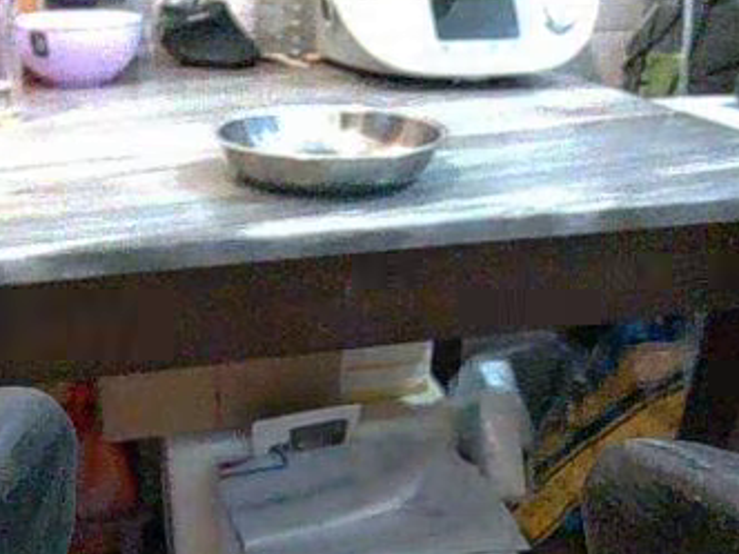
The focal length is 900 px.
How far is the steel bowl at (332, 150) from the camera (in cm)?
56.5
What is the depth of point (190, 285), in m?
0.519
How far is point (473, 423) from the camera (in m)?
1.170
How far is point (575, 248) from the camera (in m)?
0.569
